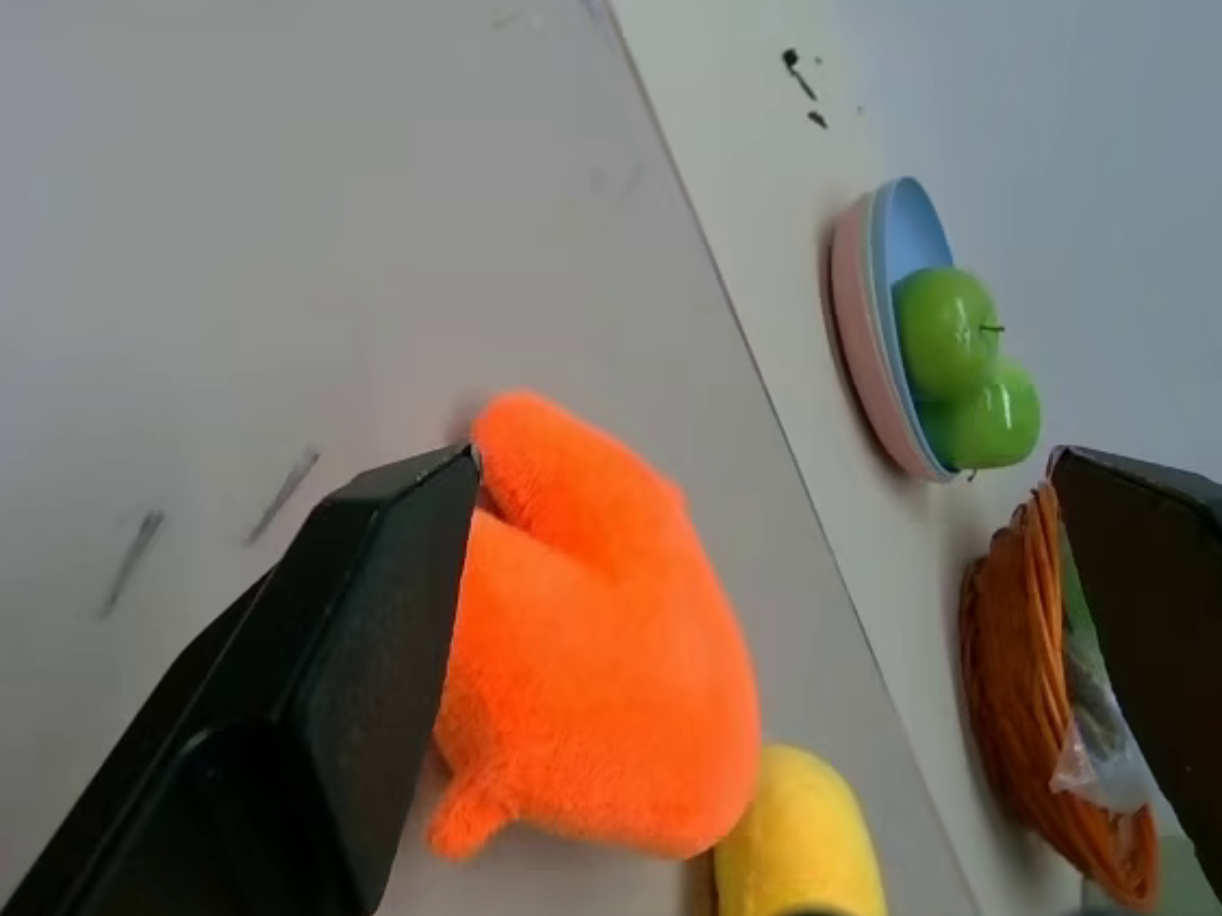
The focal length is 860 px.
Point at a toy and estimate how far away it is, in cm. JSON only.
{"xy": [597, 717], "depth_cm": 17.2}
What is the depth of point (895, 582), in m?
0.447
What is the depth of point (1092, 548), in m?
0.095
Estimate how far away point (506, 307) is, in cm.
23.5
